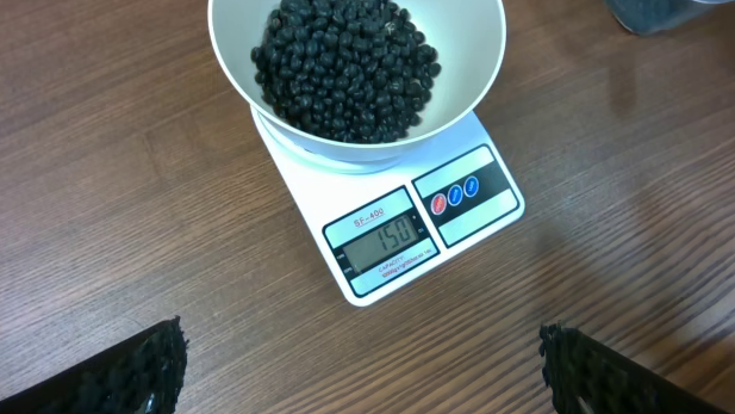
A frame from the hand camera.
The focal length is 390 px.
- depth of the spot at (391, 222)
Report lengths in inches. Digits only.
= 10.8
- The spot at (646, 100) closer than the spot at (62, 273)?
= No
- Depth estimate for the spot at (413, 16), please. Report lengths in inches. Digits only.
= 11.3
- Please tell me the depth of the spot at (249, 204) as seen from the camera. Report lengths in inches. Digits only.
= 11.4
- Depth reading at the spot at (635, 329) (inches)? Digits only.
= 11.4
